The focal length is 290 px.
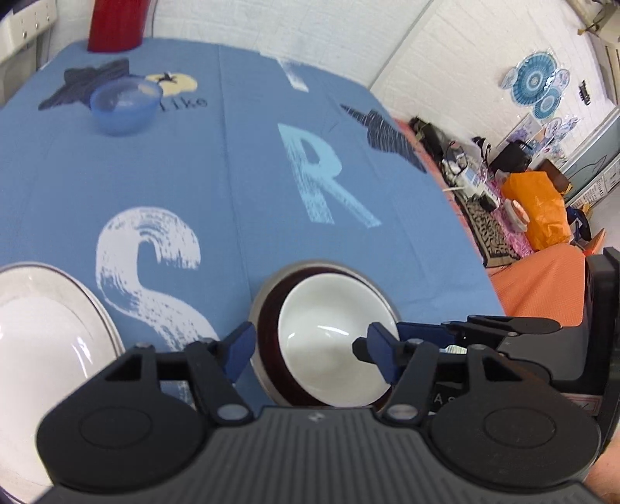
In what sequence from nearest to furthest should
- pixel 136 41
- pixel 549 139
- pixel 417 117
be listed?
pixel 136 41, pixel 417 117, pixel 549 139

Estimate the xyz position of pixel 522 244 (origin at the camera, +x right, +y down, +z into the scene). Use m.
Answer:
(0.815, -0.054, 0.953)

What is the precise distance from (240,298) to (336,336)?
0.092 meters

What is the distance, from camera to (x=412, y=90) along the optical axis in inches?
33.20

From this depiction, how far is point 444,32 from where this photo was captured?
639mm

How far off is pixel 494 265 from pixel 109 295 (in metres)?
0.861

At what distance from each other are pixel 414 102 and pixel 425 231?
697 millimetres

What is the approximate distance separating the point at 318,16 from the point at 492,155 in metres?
1.152

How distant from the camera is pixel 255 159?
0.362 metres

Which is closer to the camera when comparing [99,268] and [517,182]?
[99,268]

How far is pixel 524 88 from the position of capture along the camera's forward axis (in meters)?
0.874

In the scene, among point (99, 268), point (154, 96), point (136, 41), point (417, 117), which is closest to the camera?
point (99, 268)

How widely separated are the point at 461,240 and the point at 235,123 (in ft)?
1.454

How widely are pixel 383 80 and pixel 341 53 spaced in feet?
0.595

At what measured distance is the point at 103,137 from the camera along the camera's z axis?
0.873 feet

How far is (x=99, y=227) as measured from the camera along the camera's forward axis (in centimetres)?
21.7

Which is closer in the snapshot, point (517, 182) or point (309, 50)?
point (309, 50)

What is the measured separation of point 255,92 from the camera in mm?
467

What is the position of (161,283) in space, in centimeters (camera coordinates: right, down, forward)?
(-13.8, 2.2, 22.5)

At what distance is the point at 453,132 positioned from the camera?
107.1 centimetres

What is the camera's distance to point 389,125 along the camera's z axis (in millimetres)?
662

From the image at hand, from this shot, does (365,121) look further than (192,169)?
Yes

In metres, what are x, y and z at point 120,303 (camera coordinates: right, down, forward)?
(-0.166, 0.038, 0.197)
